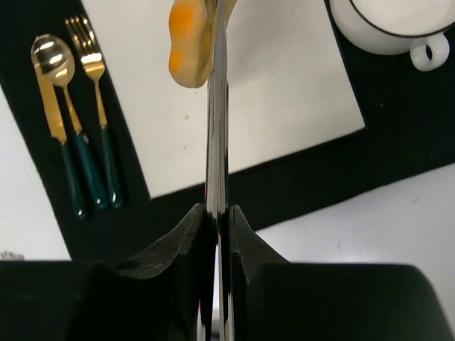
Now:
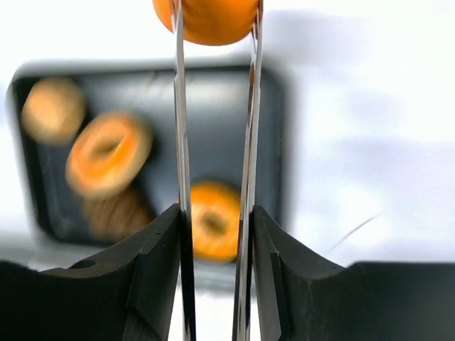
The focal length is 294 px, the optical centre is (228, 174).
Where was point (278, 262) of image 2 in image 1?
on the gripper
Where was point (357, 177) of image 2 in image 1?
out of view
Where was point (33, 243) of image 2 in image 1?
out of view
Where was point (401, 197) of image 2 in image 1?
out of view
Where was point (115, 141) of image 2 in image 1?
out of view
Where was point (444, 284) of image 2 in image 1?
on the gripper
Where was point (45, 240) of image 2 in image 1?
out of view
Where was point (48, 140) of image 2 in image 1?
out of view
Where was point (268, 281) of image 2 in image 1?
on the gripper
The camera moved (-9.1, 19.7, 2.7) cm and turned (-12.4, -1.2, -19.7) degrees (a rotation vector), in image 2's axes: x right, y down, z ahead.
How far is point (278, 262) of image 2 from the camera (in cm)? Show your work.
In image 1: it moves with the camera, so can't triangulate
Depth ≈ 7.8 cm
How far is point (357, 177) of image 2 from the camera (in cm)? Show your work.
In image 1: out of view, so can't triangulate
Depth ≈ 32.6 cm
